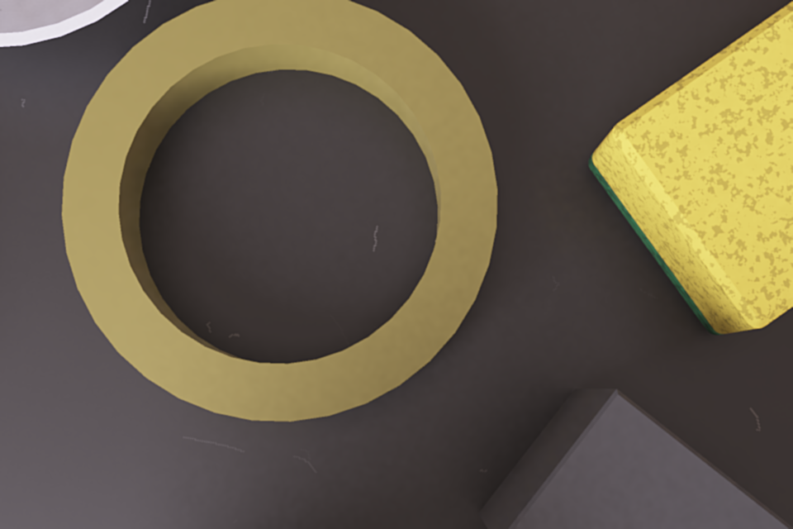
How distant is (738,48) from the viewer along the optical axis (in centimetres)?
28.9

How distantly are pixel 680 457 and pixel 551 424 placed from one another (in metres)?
0.059

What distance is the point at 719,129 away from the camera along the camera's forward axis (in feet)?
0.940

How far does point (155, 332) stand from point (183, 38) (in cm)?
7.0

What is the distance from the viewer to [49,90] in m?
0.329

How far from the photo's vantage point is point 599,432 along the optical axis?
0.844ft

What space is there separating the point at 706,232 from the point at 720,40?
0.229 ft

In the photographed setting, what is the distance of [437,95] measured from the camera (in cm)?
30.5

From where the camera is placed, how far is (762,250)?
0.931 ft

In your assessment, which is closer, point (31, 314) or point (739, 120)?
point (739, 120)

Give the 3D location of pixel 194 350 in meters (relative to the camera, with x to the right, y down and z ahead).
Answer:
(-0.047, 0.020, 0.299)

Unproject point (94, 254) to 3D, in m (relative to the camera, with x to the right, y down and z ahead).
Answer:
(-0.071, -0.002, 0.301)

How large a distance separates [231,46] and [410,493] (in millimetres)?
117

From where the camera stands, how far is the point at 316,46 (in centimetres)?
30.6

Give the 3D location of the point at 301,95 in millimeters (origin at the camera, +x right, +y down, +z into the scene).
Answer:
(-24, -43, 329)

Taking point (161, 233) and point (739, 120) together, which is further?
point (161, 233)

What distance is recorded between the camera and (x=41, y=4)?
1.053 feet

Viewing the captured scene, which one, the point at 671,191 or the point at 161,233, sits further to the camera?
the point at 161,233

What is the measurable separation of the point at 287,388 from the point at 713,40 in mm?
141

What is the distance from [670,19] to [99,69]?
147 millimetres

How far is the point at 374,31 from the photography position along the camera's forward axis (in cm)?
30.6
